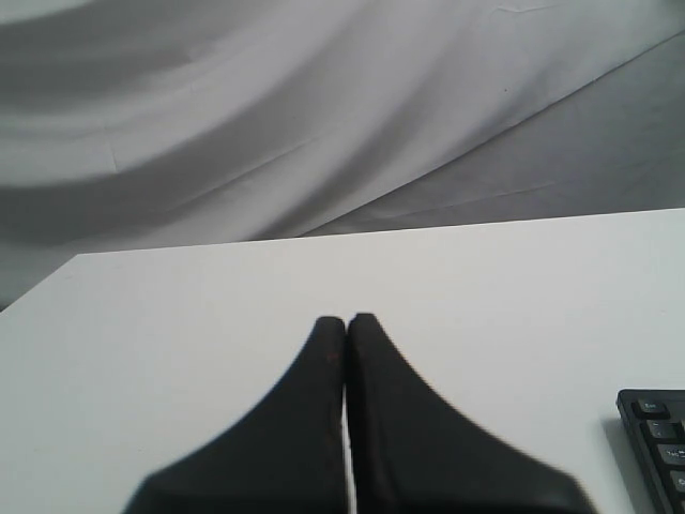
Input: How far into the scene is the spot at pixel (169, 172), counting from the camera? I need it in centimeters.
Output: That's 113.1 centimeters.
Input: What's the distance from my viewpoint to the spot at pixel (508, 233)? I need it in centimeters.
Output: About 58.1 centimeters from the camera.
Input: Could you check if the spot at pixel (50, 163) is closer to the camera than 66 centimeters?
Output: No
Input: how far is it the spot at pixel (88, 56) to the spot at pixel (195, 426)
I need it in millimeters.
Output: It comes to 881 millimeters.
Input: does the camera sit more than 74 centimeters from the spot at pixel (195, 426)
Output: No
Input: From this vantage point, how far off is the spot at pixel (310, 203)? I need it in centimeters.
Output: The depth is 118.7 centimeters.
